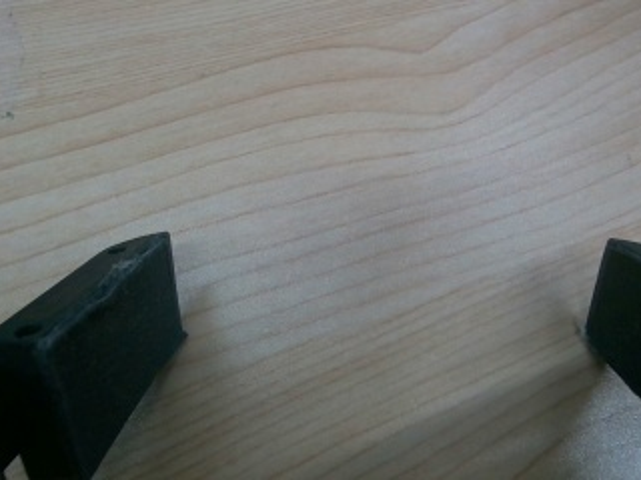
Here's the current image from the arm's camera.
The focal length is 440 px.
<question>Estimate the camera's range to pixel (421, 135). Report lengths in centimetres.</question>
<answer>12 centimetres</answer>
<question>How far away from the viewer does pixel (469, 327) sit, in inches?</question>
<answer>4 inches</answer>
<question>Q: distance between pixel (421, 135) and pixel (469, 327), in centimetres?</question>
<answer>6 centimetres</answer>
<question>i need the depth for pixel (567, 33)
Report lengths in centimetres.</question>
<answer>14 centimetres</answer>
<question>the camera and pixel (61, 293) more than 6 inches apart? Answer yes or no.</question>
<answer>no</answer>
